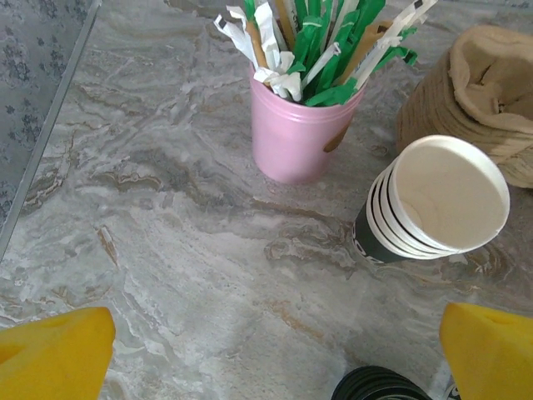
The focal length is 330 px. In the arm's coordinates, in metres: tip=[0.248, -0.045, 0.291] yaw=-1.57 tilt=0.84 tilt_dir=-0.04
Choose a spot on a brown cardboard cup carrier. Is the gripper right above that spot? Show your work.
Brown cardboard cup carrier: at (489, 92)
Spot straight below the gripper: (263, 331)
Error right in the picture ≈ 0.223 m
Error up in the picture ≈ 0.224 m
Picture right, in the arm's axes = (cos(yaw), sin(yaw)) = (cos(-1.57), sin(-1.57)) = (0.001, -1.000)
Picture up, in the arm's axes = (-sin(yaw), cos(yaw)) = (1.000, 0.001)
Move = error right × picture right + error up × picture up = 0.223 × (0.001, -1.000) + 0.224 × (1.000, 0.001) = (0.224, -0.223) m
Goal = tip + move = (0.248, -0.045) + (0.224, -0.223) = (0.472, -0.268) m
Length of the move = √(0.224² + (-0.223)²) = 0.316 m
Lined up (within 0.02 m)? 0.316 ≥ 0.02, so no
